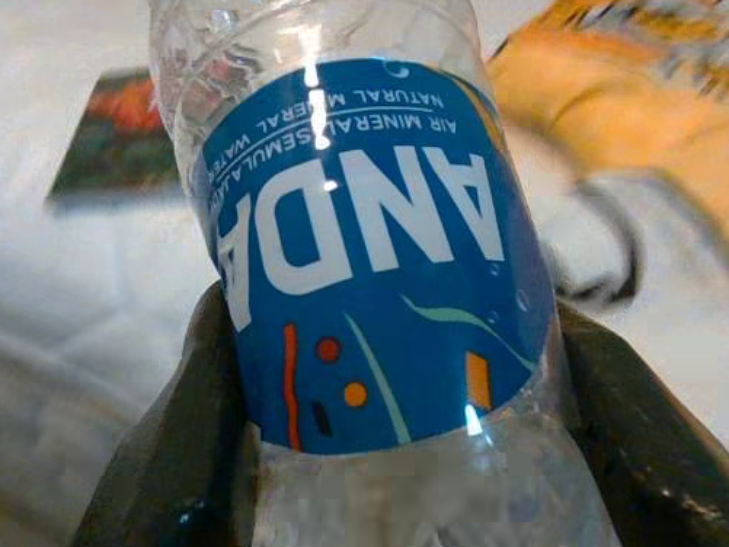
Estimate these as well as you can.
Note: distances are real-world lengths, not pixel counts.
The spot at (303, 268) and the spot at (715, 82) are 42 cm apart.
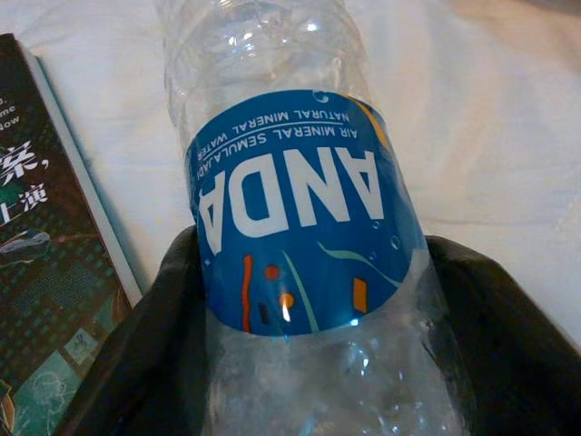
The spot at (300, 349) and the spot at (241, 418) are 2 cm apart.
